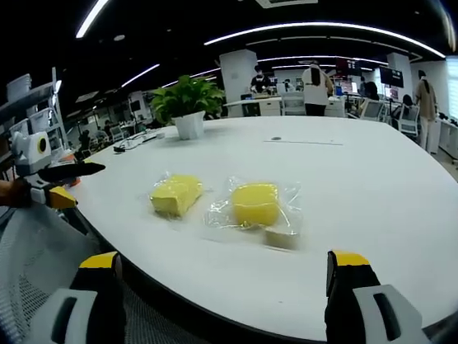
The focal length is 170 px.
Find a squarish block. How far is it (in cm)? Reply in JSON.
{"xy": [176, 194], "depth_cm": 30.7}
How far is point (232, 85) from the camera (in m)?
5.133
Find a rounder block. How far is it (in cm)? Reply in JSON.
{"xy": [255, 204], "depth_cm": 24.3}
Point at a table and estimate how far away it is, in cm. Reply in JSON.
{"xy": [355, 198], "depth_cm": 25.5}
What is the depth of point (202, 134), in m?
0.893
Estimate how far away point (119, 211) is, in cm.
35.8
